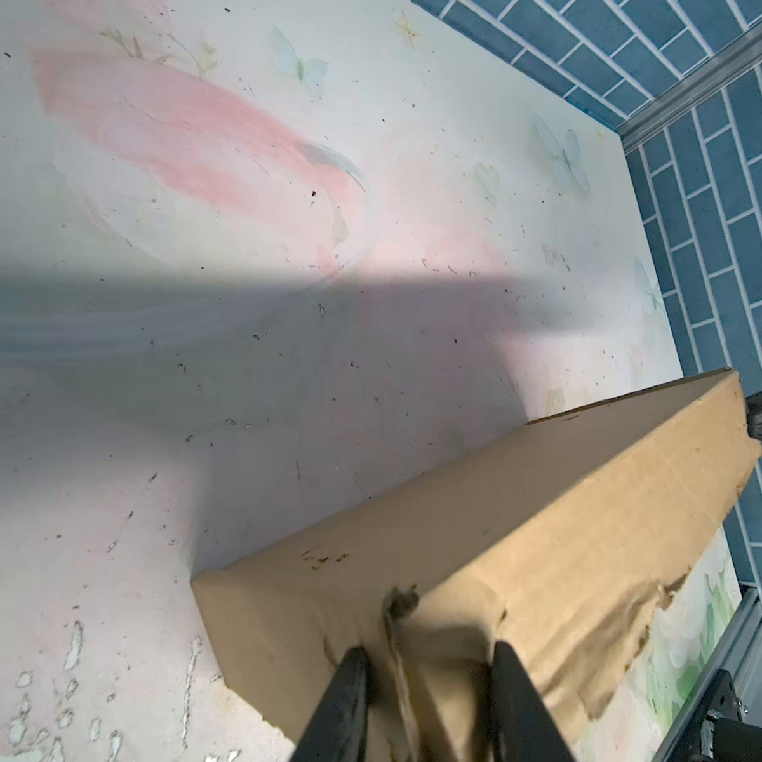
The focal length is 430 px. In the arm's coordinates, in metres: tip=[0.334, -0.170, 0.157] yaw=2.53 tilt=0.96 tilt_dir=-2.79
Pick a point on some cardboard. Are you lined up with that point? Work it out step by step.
Cardboard: at (536, 546)
Where the gripper would land if lowered straight down: (420, 664)
Offset right in the picture ≈ 0.031 m
Offset up in the picture ≈ 0.023 m
Picture right, in the arm's axes = (cos(yaw), sin(yaw)) = (cos(2.53), sin(2.53)) = (-0.819, 0.574)
Picture up, in the arm's axes = (-sin(yaw), cos(yaw)) = (-0.574, -0.819)
Move = offset right × picture right + offset up × picture up = 0.031 × (-0.819, 0.574) + 0.023 × (-0.574, -0.819) = (-0.039, -0.001) m
New position = tip + move = (0.334, -0.170) + (-0.039, -0.001) = (0.295, -0.171) m
Length of the move = √((-0.039)² + (-0.001)²) = 0.039 m
Lined up (within 0.02 m)? 0.039 ≥ 0.02, so no
